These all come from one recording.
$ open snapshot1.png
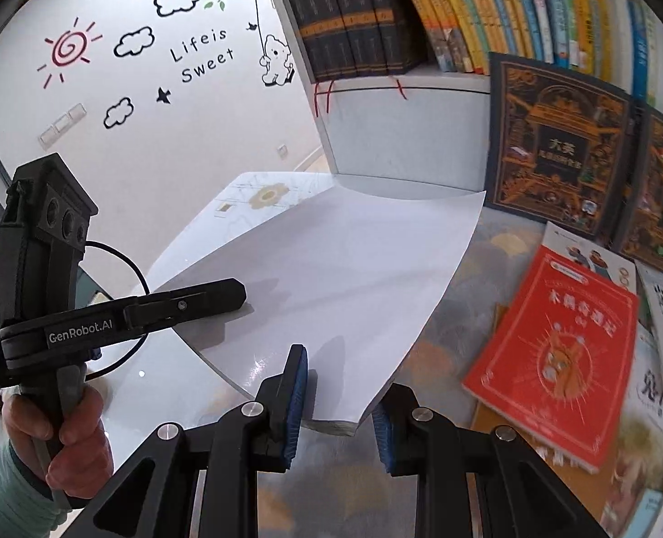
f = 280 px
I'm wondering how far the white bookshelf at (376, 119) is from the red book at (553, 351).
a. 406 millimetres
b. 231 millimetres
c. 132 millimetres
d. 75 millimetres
a. 406 millimetres
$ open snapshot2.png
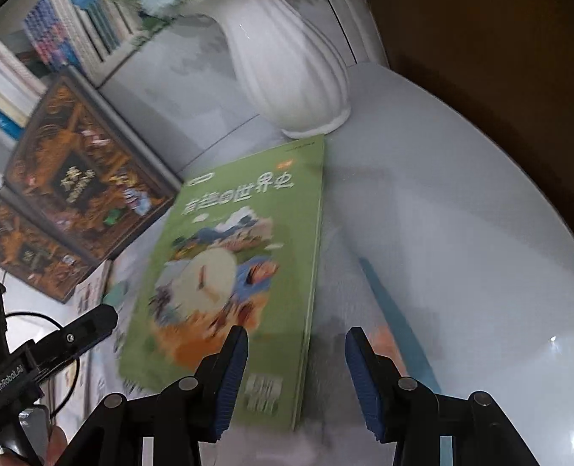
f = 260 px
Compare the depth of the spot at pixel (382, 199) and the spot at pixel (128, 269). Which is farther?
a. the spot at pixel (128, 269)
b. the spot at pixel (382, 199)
a. the spot at pixel (128, 269)
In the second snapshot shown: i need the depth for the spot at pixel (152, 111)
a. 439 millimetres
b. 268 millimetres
b. 268 millimetres
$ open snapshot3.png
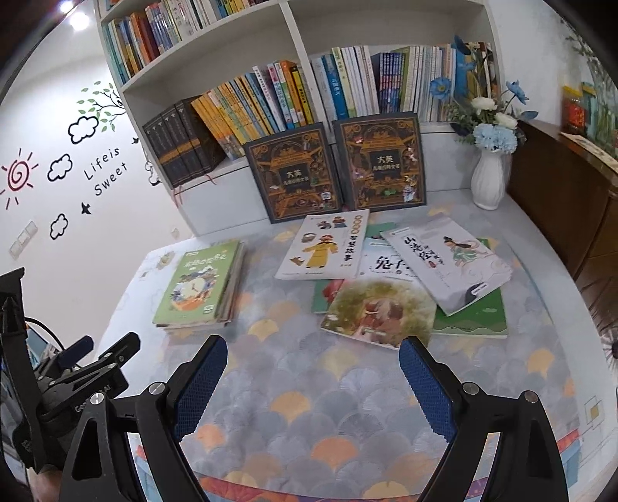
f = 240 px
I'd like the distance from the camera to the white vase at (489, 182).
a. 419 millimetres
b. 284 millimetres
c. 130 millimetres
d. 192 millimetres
a. 419 millimetres
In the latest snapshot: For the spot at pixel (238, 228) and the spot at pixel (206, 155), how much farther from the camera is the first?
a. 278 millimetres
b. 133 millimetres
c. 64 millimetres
b. 133 millimetres
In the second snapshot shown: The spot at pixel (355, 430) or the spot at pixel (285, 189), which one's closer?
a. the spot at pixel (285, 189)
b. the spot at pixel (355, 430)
b. the spot at pixel (355, 430)
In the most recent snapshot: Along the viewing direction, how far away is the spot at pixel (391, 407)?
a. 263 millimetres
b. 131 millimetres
a. 263 millimetres
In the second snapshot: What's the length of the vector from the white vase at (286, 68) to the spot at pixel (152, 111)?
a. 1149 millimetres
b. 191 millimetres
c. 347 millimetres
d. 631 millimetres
b. 191 millimetres
